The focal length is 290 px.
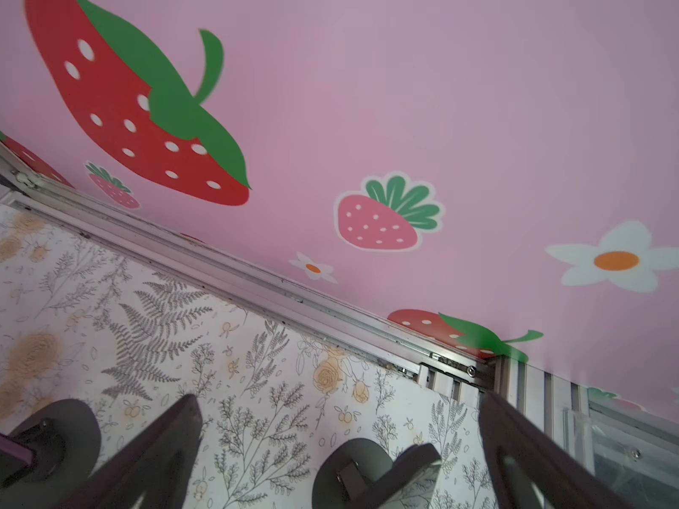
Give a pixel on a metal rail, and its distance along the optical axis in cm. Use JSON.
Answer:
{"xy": [246, 282], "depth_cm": 37.0}

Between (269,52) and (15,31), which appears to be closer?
(269,52)

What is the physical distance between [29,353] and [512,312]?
47.1 centimetres

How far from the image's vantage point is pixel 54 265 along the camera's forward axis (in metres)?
0.338

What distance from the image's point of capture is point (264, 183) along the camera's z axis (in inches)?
8.98

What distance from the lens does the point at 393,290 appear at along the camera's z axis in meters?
0.298

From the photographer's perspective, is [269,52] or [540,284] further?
[540,284]

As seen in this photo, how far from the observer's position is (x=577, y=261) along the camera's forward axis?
0.171m

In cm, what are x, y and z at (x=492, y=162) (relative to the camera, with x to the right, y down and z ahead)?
(7.5, -4.3, 13.9)

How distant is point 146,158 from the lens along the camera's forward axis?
0.882 ft

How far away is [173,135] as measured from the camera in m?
0.222

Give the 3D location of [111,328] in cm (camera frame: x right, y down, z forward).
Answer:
(-24.7, 7.5, 31.2)

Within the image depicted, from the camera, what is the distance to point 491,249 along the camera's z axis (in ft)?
0.622

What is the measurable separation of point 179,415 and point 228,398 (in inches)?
9.24

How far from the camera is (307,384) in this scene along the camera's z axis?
0.991 ft

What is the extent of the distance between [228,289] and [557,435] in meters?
0.389

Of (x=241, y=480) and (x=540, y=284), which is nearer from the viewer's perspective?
(x=540, y=284)

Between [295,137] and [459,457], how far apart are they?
31.3 cm
